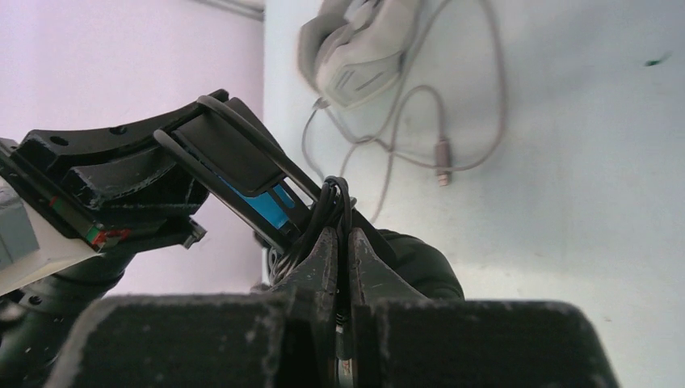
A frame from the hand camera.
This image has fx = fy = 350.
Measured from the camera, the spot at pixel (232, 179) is 7 inches away.
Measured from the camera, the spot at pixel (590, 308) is 10 inches away.
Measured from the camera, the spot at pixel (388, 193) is 18 inches away.
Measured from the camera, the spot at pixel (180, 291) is 31 inches away.
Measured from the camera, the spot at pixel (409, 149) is 17 inches away.
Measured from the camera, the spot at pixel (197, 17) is 33 inches away.
